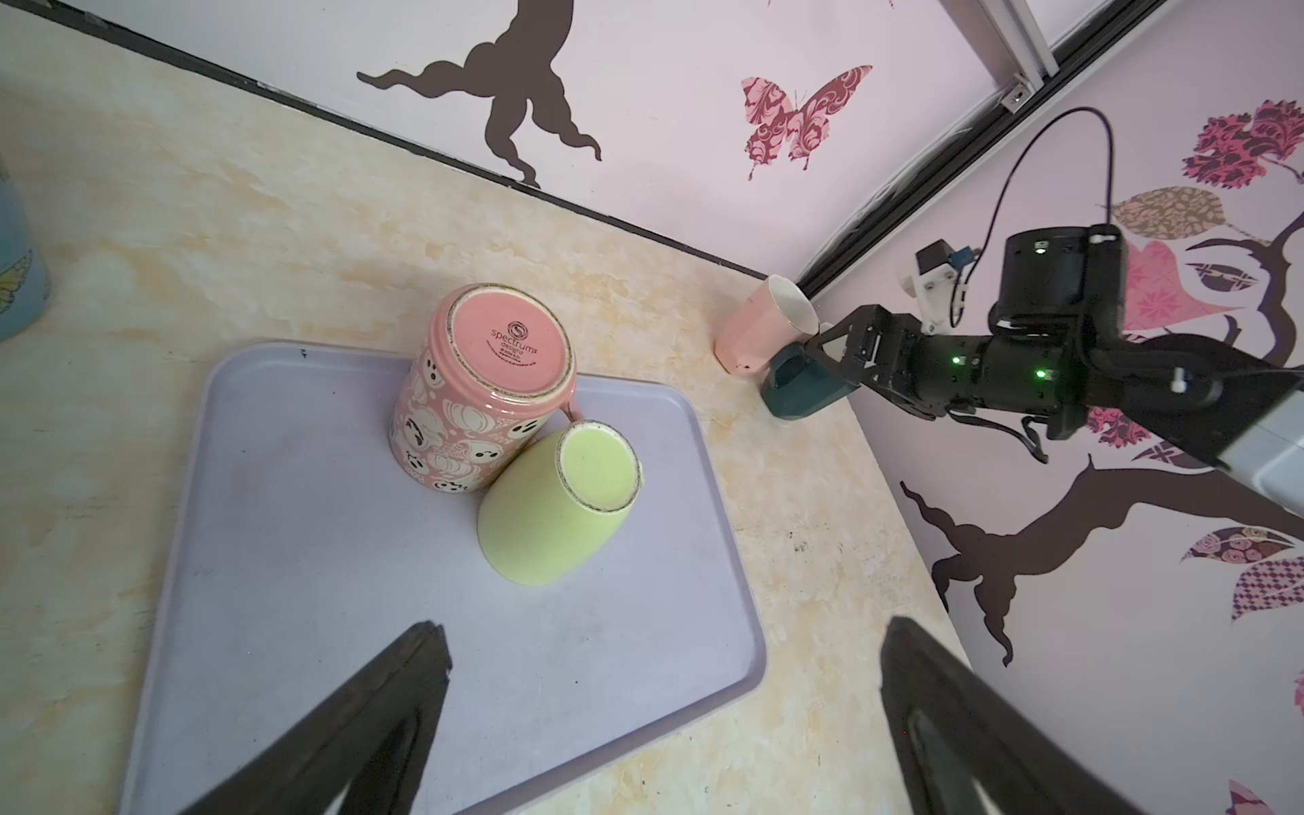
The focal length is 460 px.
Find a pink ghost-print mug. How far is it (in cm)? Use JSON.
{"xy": [491, 377], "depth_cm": 24.2}
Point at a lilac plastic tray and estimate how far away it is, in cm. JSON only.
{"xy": [319, 553], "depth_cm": 25.6}
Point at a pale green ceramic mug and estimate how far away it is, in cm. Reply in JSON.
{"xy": [559, 502], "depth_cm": 25.4}
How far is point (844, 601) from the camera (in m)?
0.511
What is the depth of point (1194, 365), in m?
0.260
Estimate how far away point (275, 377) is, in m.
0.283
